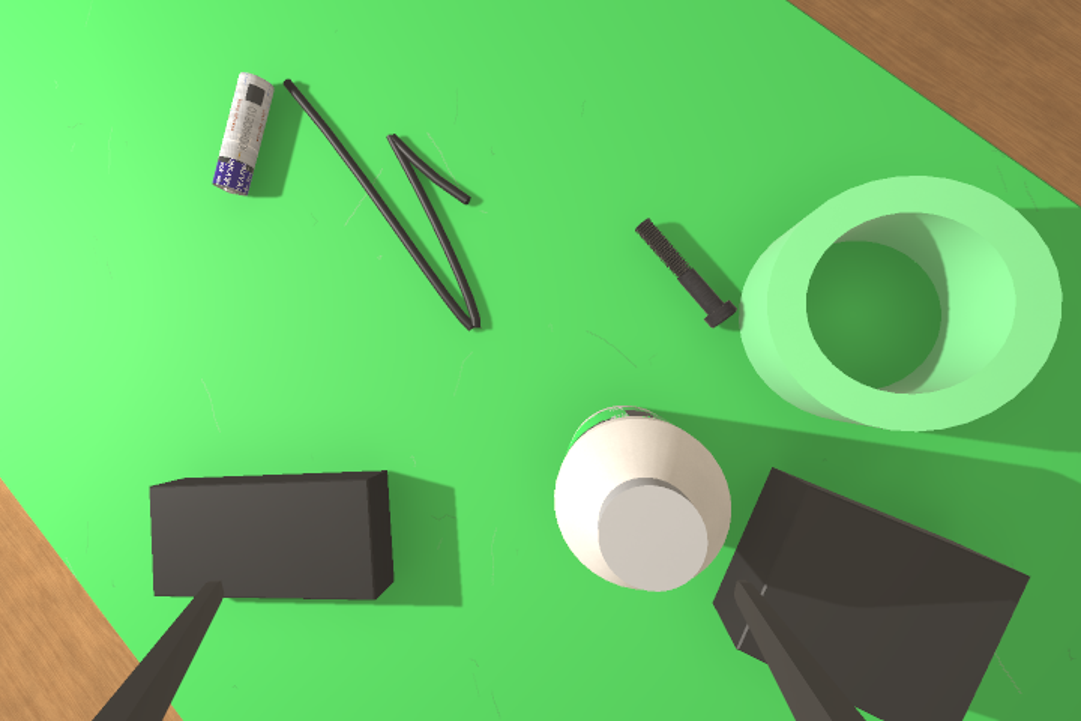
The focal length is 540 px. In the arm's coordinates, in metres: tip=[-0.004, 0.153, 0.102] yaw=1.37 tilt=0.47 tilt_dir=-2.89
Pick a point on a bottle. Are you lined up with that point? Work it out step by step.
Bottle: pixel (641, 508)
Where the gripper would land: (552, 456)
Gap right in the picture ≈ 0.037 m
Gap up in the picture ≈ 0.007 m, after correcting for the viewing angle (in raw pixels, the point is below the landing spot)
Picture right, in the arm's axes = (cos(yaw), sin(yaw)) = (cos(1.37), sin(1.37)) = (0.199, 0.980)
Picture up, in the arm's axes = (-sin(yaw), cos(yaw)) = (-0.980, 0.199)
Move = gap right · picture right + gap up · picture up = 0.037 · (0.199, 0.980) + 0.007 · (-0.980, 0.199) = (0.001, 0.038) m
Target = tip + move = (-0.004, 0.153) + (0.001, 0.038) = (-0.003, 0.191) m
Distance to move = √(0.001² + 0.038²) = 0.038 m
Lined up (within 0.02 m)? 0.038 ≥ 0.02, so no
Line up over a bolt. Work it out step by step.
Bolt: pixel (686, 275)
Where the gripper would land: (552, 456)
Gap right in the picture ≈ 0.070 m
Gap up in the picture ≈ 0.097 m
Picture right, in the arm's axes = (cos(yaw), sin(yaw)) = (cos(1.37), sin(1.37)) = (0.199, 0.980)
Picture up, in the arm's axes = (-sin(yaw), cos(yaw)) = (-0.980, 0.199)
Move = gap right · picture right + gap up · picture up = 0.070 · (0.199, 0.980) + 0.097 · (-0.980, 0.199) = (-0.081, 0.088) m
Target = tip + move = (-0.004, 0.153) + (-0.081, 0.088) = (-0.085, 0.241) m
Distance to move = √((-0.081)² + 0.088²) = 0.120 m
Already lined up (within 0.02 m)? 0.120 ≥ 0.02, so no
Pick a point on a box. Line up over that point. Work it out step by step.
Box: pixel (873, 600)
Where the gripper would land: (552, 456)
Gap right in the picture ≈ 0.135 m
Gap up in the picture ≈ -0.047 m
Picture right, in the arm's axes = (cos(yaw), sin(yaw)) = (cos(1.37), sin(1.37)) = (0.199, 0.980)
Picture up, in the arm's axes = (-sin(yaw), cos(yaw)) = (-0.980, 0.199)
Move = gap right · picture right + gap up · picture up = 0.135 · (0.199, 0.980) + (-0.047) · (-0.980, 0.199) = (0.073, 0.123) m
Target = tip + move = (-0.004, 0.153) + (0.073, 0.123) = (0.069, 0.276) m
Distance to move = √(0.073² + 0.123²) = 0.143 m
Already lined up (within 0.02 m)? 0.143 ≥ 0.02, so no
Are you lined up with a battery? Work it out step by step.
Battery: pixel (243, 134)
Where the gripper would land: (552, 456)
Gap right in the picture ≈ -0.185 m
Gap up in the picture ≈ 0.192 m
Picture right, in the arm's axes = (cos(yaw), sin(yaw)) = (cos(1.37), sin(1.37)) = (0.199, 0.980)
Picture up, in the arm's axes = (-sin(yaw), cos(yaw)) = (-0.980, 0.199)
Move = gap right · picture right + gap up · picture up = -0.185 · (0.199, 0.980) + 0.192 · (-0.980, 0.199) = (-0.225, -0.143) m
Target = tip + move = (-0.004, 0.153) + (-0.225, -0.143) = (-0.229, 0.010) m
Distance to move = √((-0.225)² + (-0.143)²) = 0.267 m
Lined up (within 0.02 m)? 0.267 ≥ 0.02, so no
